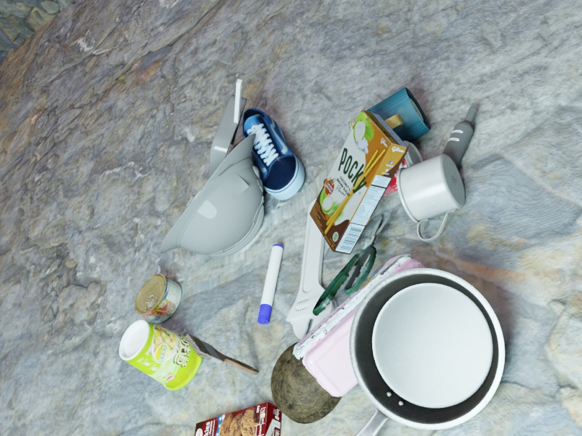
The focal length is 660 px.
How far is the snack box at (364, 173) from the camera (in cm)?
97.1
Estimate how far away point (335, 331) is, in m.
0.83
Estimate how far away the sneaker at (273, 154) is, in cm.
122.2
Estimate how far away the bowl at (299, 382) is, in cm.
91.6
